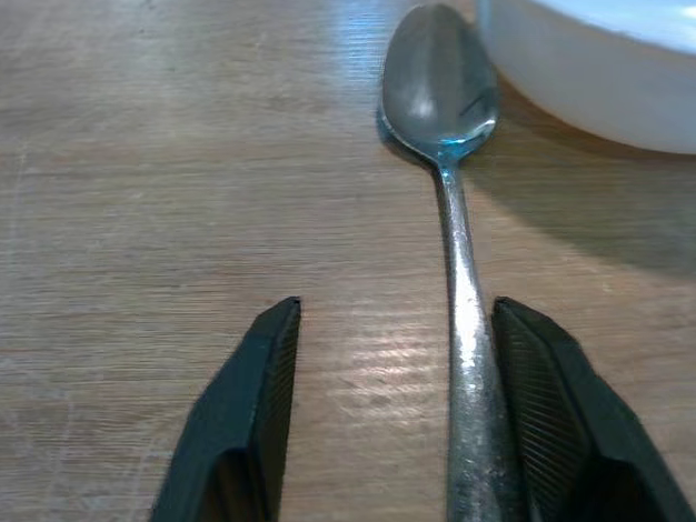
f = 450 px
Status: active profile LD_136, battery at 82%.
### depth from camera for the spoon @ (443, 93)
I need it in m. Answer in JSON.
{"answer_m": 0.114}

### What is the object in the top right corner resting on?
It is resting on a brownish surface with a wood-grain look.

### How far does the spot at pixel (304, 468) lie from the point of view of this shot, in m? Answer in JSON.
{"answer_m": 0.090}

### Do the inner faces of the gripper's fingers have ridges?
Yes, ridges can be seen on the inner face of the right finger.

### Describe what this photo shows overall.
A shiny metal spoon lies on a wood-grain surface, with its handle between two dark gripper fingers and close to the right one. Part of a smooth white rounded object is visible in the top right corner.

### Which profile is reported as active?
The active profile is LD_136.

